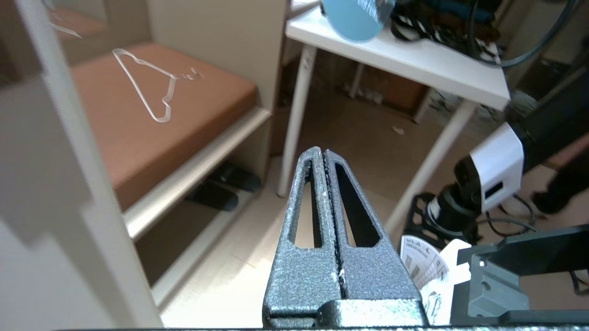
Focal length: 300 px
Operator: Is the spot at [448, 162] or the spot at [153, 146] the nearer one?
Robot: The spot at [153, 146].
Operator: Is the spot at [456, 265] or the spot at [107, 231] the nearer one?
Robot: The spot at [456, 265].
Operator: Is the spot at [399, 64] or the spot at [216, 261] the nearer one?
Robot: The spot at [399, 64].
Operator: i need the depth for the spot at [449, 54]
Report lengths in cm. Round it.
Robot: Approximately 85 centimetres.
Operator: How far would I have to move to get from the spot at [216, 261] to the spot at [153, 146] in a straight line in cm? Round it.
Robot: Approximately 53 centimetres.
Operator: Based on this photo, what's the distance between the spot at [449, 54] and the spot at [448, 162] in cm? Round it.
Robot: Approximately 102 centimetres.
